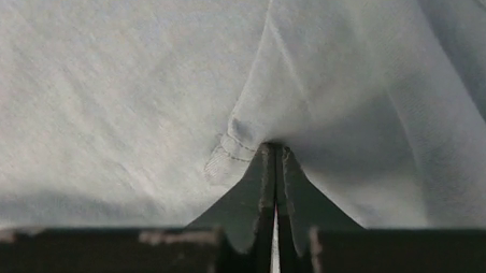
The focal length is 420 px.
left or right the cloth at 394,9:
right
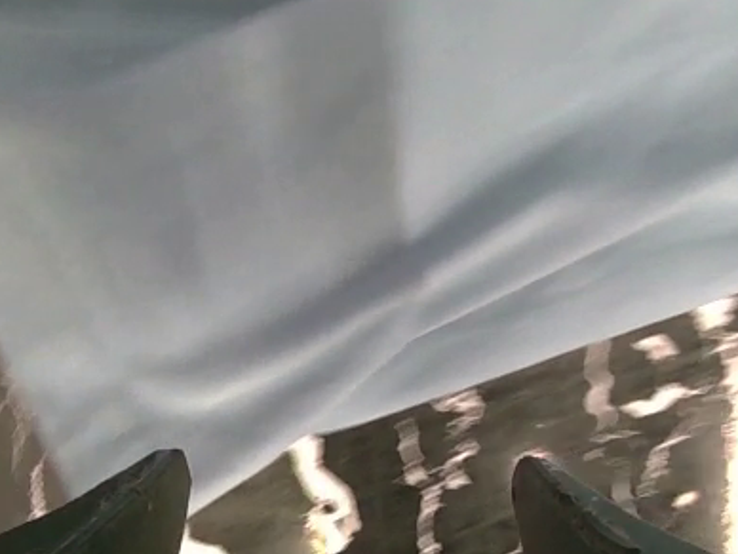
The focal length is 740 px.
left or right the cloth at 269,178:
left
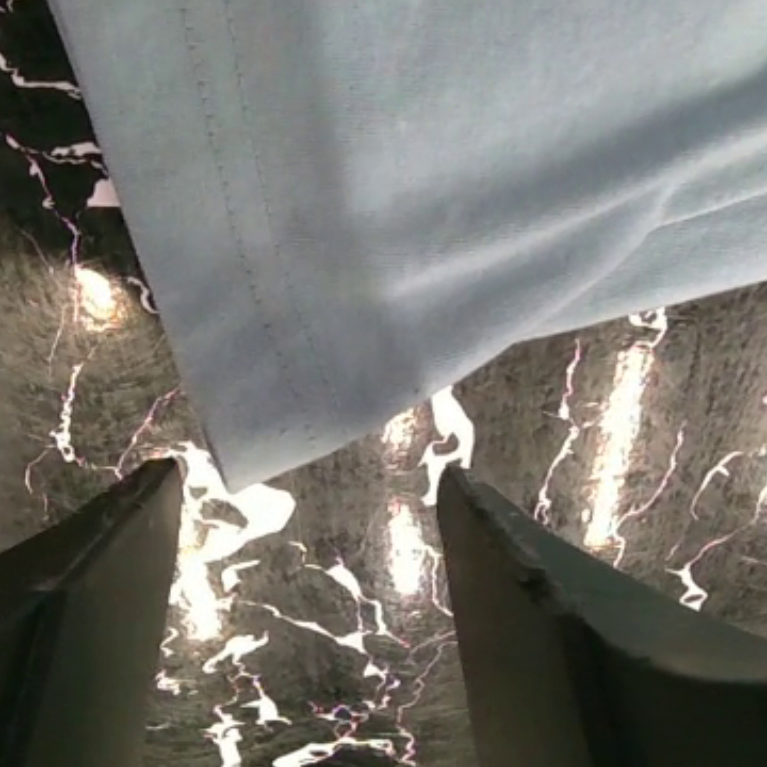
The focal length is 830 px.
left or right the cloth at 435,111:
right
